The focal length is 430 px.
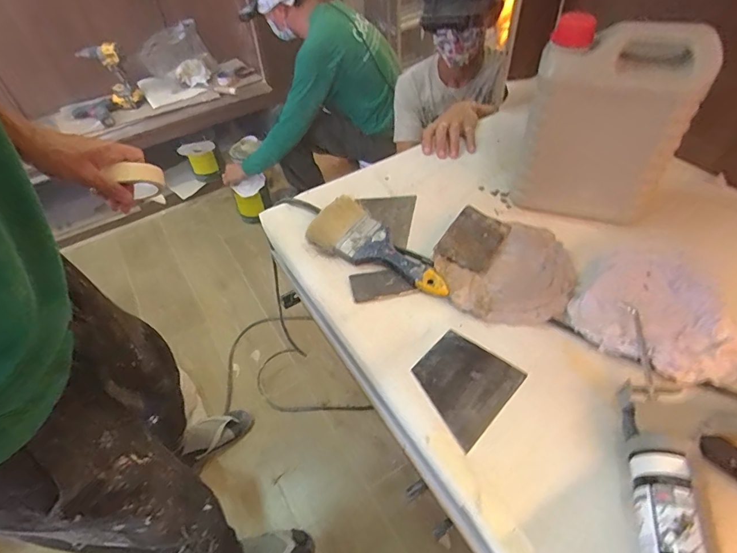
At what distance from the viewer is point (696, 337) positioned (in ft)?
1.517

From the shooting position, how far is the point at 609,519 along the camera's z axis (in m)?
0.369

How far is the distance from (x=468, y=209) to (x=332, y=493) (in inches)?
33.97

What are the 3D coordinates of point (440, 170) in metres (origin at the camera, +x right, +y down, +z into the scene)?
(0.114, -0.169, 0.700)

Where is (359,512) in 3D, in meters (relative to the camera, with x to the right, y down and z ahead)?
(-0.024, 0.583, 1.071)

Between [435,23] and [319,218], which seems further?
[435,23]

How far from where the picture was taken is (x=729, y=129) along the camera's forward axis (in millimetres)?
580

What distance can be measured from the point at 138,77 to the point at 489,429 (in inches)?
67.10

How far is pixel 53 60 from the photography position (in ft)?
4.613

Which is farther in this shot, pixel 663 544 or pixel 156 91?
pixel 156 91

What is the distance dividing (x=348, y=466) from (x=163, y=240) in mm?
1136

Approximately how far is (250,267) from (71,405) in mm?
1121

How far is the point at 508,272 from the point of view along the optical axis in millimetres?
539

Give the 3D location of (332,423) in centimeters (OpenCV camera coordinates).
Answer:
(-10.5, 41.6, 122.8)

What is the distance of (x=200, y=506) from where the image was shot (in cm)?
67.2

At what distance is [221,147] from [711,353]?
1622 mm

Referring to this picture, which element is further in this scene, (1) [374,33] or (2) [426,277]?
(1) [374,33]

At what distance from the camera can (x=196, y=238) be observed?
170.2 cm

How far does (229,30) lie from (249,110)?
1.030 ft

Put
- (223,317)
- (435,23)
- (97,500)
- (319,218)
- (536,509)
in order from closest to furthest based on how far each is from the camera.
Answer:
(536,509) → (97,500) → (319,218) → (435,23) → (223,317)

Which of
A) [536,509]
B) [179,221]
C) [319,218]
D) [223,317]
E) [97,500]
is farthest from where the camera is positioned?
[179,221]

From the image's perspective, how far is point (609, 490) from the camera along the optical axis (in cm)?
38.1

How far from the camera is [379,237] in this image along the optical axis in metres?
0.586
